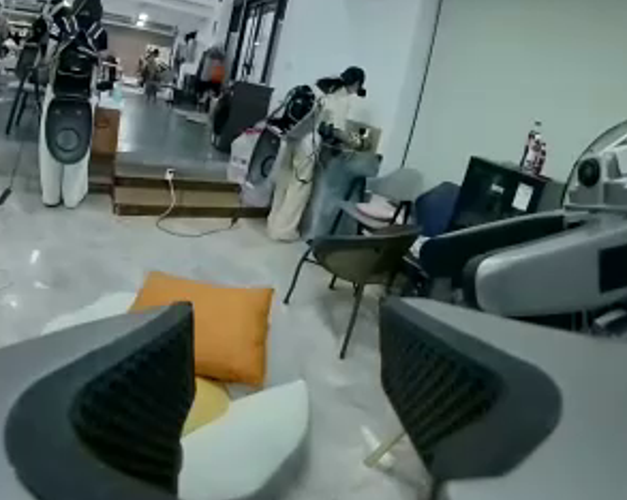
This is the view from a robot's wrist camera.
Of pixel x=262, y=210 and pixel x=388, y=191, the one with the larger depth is pixel x=262, y=210.
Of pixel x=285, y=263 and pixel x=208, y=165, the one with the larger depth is pixel x=208, y=165.
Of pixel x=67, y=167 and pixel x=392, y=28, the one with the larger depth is pixel x=392, y=28.
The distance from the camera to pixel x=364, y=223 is 2.14 m.
